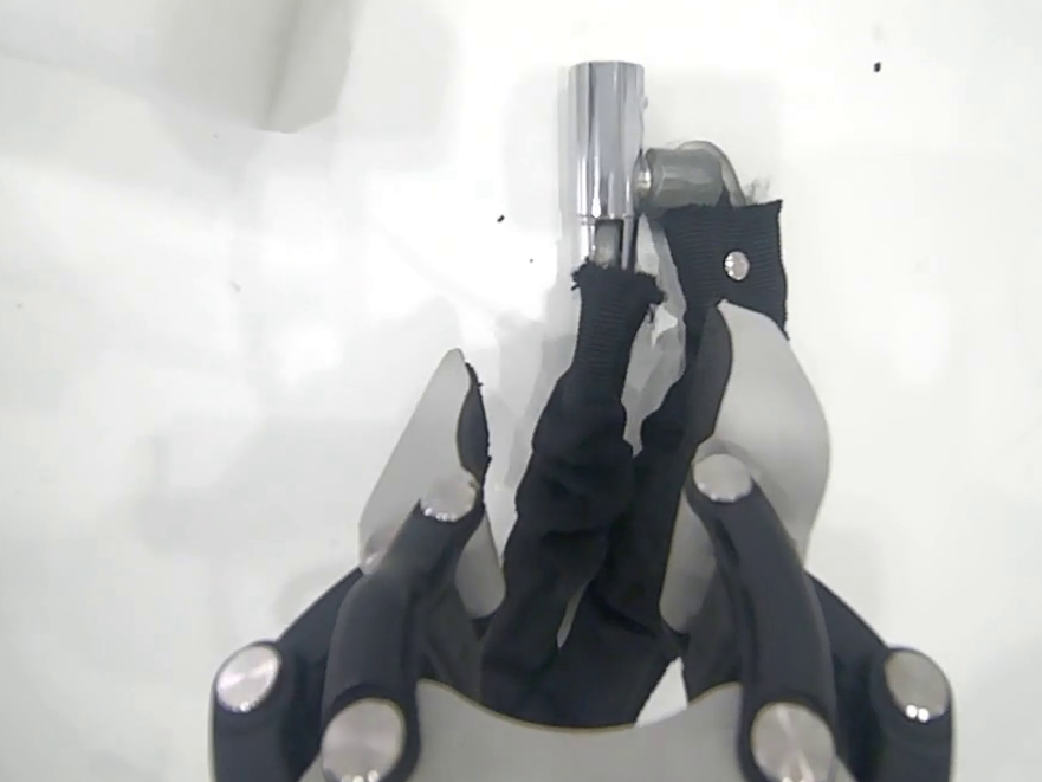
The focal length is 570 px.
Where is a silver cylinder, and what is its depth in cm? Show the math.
Position in the image: (607, 95)
Opposite edges: (572, 163), (643, 164)
Size in pixels = √((643 - 572)² + (164 - 163)²) = 71 px
Real size ≈ 1.7 cm
Depth = focal length · real size / size in pixels = 570 · 1.7 / 71 = 13.6 cm
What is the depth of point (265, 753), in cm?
6.1
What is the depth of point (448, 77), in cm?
13.8
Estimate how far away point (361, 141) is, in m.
0.139
